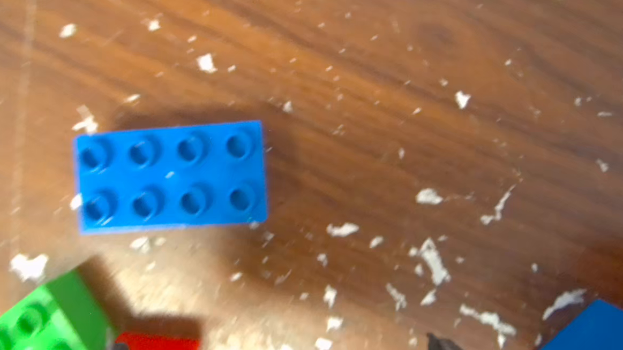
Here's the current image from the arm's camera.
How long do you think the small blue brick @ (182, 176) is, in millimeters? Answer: Roughly 63 mm at its longest.
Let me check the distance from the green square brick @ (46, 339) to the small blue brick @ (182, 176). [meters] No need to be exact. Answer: The distance is about 0.07 m.
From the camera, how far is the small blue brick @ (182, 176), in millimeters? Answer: Its depth is about 120 mm.
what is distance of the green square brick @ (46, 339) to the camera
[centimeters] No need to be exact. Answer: Somewhere near 12 cm.
